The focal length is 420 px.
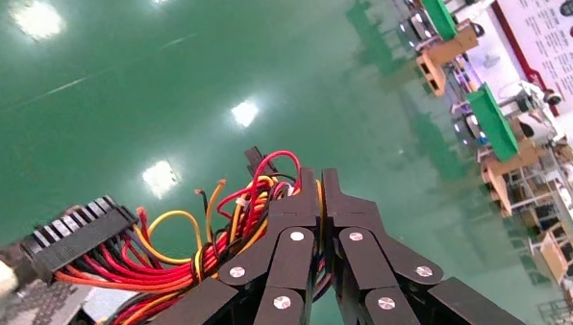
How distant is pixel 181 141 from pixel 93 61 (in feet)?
1.532

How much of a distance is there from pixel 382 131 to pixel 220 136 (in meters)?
1.868

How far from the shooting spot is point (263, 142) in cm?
228.3

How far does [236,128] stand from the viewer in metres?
2.156

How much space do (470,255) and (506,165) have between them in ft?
5.672

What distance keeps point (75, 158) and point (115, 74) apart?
1.442 ft

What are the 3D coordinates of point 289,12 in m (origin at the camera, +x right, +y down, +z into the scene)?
(0.025, -1.088, 3.087)

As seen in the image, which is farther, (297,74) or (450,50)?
(450,50)

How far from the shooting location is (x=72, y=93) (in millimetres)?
1545

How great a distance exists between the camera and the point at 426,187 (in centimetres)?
380.3

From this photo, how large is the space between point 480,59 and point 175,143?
194.61 inches

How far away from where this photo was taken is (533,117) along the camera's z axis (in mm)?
5086

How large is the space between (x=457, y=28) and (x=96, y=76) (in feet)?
13.067

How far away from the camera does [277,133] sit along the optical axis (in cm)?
240.6

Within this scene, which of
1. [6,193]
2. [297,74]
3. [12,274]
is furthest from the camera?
[297,74]

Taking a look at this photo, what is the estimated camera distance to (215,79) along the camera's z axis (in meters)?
2.183

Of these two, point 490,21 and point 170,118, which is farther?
point 490,21

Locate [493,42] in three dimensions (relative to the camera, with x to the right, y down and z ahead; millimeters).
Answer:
(2665, -1538, 5381)

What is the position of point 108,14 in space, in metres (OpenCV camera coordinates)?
(-0.764, -0.632, 1.818)

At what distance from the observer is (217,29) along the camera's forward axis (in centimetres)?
235.7

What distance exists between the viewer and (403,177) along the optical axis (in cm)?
348.8

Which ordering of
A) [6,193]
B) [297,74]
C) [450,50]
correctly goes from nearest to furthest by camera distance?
1. [6,193]
2. [297,74]
3. [450,50]

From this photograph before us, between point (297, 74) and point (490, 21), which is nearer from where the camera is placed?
point (297, 74)
